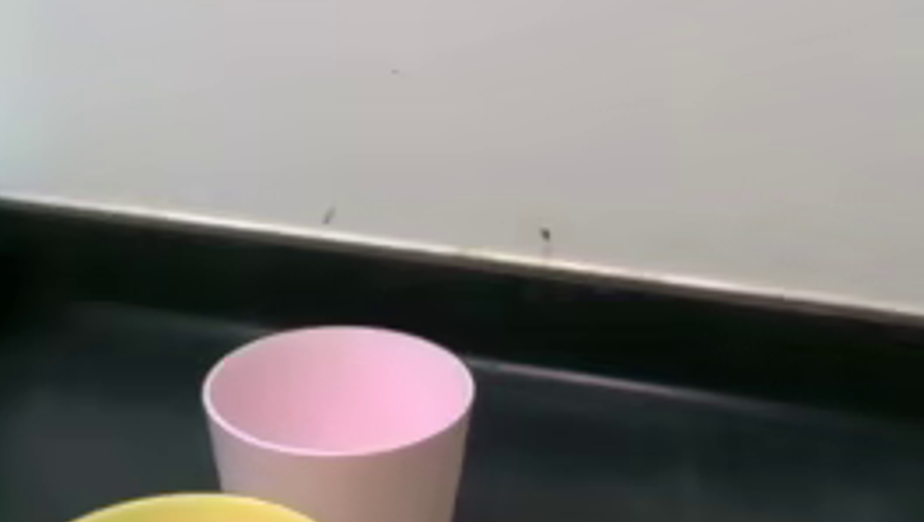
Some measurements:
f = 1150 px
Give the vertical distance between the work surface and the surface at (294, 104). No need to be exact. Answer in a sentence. Relative to the work surface, the height of the surface at (294, 104) is 4 inches.
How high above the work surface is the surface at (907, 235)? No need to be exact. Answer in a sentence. Measured up from the work surface, the surface at (907, 235) is at 3 inches.
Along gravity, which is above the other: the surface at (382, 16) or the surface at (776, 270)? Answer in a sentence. Of the surface at (382, 16) and the surface at (776, 270), the surface at (382, 16) is higher.
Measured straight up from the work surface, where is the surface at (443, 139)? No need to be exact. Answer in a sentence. Measured up from the work surface, the surface at (443, 139) is at 4 inches.
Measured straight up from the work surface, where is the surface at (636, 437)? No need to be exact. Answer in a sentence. Relative to the work surface, the height of the surface at (636, 437) is 0 inches.
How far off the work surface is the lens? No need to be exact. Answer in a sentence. The lens's height over the work surface is 9 inches.
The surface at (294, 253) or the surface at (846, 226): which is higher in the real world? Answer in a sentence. Of the surface at (294, 253) and the surface at (846, 226), the surface at (846, 226) is higher.
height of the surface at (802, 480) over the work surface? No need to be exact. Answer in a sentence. Measured up from the work surface, the surface at (802, 480) is at 0 inches.
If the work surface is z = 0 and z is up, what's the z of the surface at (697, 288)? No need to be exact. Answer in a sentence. Measured up from the work surface, the surface at (697, 288) is at 2 inches.
